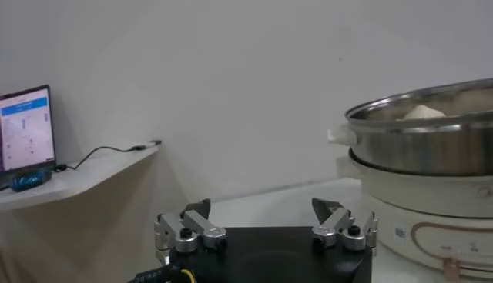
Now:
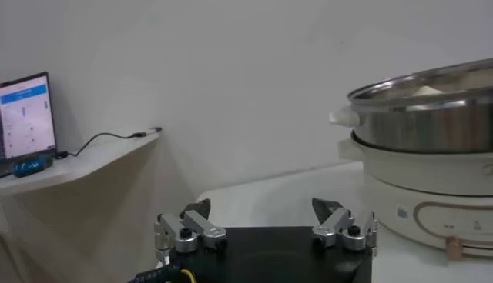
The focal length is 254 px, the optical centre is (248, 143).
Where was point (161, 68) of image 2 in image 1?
[161, 82]
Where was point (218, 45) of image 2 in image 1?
[218, 61]
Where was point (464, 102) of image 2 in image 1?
[459, 126]
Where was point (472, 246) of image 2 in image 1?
[470, 267]
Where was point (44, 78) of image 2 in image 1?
[45, 90]
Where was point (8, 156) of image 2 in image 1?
[6, 168]
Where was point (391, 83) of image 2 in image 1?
[388, 101]
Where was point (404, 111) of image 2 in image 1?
[400, 133]
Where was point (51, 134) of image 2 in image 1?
[50, 147]
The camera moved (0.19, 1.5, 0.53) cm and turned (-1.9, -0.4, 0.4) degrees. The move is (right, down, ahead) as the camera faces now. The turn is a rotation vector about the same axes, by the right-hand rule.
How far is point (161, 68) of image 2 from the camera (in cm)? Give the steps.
Same point in image 1: (161, 82)
Lens distortion: small
With the camera's turn undone = (161, 82) rotated by (1.9, 0.4, -0.4) degrees = (162, 74)
Parallax in y = 74 - 68 = 6 px, too small to triangulate
Depth by eye: about 70.4 cm
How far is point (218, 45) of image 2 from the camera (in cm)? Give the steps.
Same point in image 1: (218, 61)
Lens distortion: small
With the camera's turn undone = (218, 61) rotated by (1.9, 0.4, -0.4) degrees = (219, 52)
Parallax in y = 52 - 45 = 7 px, too small to triangulate
Depth by eye: about 67.2 cm
